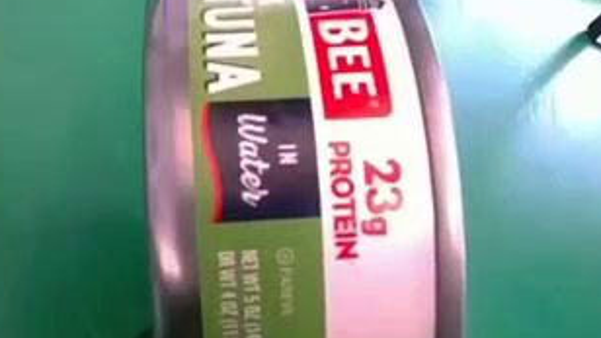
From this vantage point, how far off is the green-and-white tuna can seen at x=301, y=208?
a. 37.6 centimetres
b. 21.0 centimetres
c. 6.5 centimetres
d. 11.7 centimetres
c.

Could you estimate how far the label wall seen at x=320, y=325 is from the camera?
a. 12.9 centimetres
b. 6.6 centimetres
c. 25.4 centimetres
b.

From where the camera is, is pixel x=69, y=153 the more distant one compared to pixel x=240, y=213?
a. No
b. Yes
b.

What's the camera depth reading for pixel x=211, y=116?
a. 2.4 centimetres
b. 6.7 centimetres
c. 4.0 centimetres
b.

